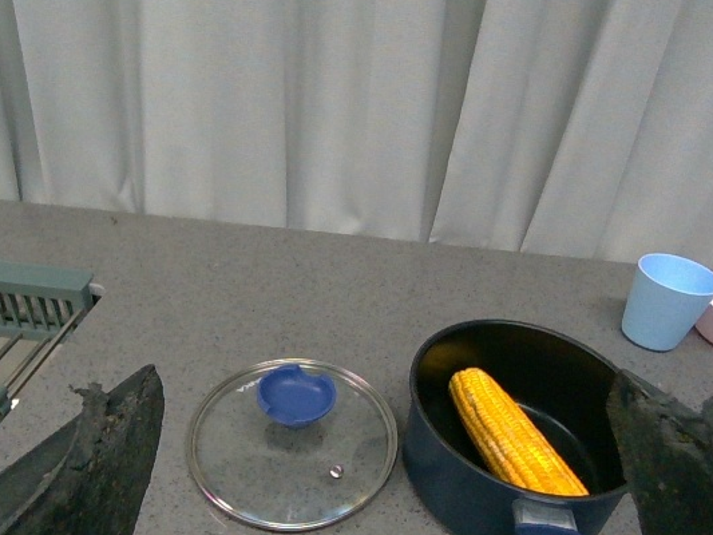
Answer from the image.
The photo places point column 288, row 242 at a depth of 70 cm.
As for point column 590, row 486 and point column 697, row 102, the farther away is point column 697, row 102.
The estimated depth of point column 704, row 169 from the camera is 66 cm.
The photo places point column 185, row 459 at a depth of 40 cm.
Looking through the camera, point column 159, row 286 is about 60 cm away.
